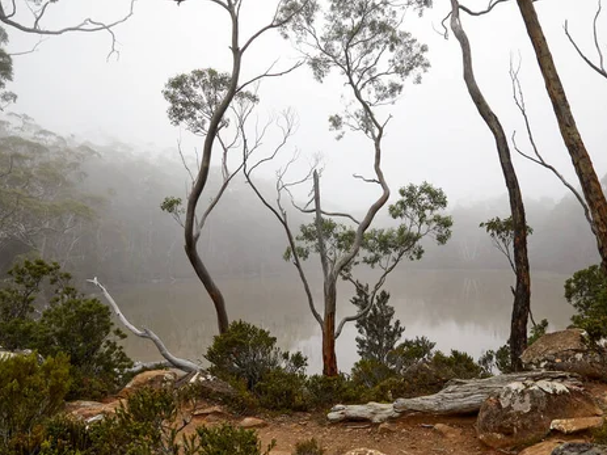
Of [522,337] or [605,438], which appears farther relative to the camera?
[522,337]

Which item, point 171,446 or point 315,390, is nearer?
point 171,446

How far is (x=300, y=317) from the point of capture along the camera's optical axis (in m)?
23.4

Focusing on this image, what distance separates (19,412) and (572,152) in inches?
219

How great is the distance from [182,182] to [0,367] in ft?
200

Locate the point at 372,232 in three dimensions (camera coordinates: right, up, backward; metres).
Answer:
(2.21, -0.17, -12.44)

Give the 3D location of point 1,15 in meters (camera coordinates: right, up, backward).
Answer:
(-6.84, 4.86, -9.91)

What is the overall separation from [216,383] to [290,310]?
67.9 feet

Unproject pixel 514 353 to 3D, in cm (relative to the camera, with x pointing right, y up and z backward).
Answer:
(306, -182, -554)

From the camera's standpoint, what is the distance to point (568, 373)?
420cm

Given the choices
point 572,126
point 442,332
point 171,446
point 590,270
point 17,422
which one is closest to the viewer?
point 171,446

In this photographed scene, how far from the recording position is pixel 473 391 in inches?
169

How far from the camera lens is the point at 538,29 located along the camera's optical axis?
4707mm

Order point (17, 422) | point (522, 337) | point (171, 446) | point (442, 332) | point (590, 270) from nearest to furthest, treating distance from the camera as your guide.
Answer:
point (171, 446) → point (17, 422) → point (522, 337) → point (590, 270) → point (442, 332)

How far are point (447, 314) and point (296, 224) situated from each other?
131ft

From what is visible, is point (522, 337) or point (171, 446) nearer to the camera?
point (171, 446)

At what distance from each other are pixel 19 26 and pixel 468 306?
2523 centimetres

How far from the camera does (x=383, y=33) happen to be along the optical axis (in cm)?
1101

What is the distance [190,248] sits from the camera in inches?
313

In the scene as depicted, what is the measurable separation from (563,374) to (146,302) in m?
29.9

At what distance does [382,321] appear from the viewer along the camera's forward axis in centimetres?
1150

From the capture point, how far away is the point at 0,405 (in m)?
2.77

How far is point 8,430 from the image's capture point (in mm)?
2682
